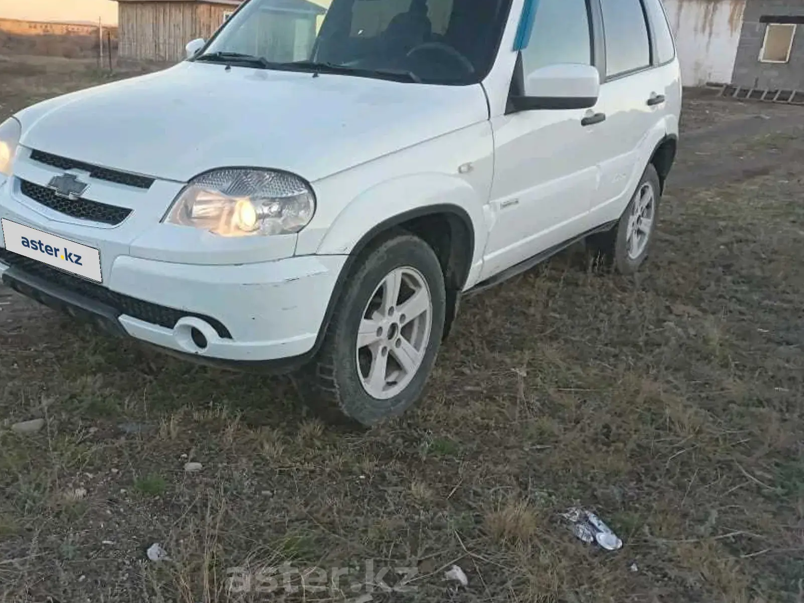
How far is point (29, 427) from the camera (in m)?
3.08
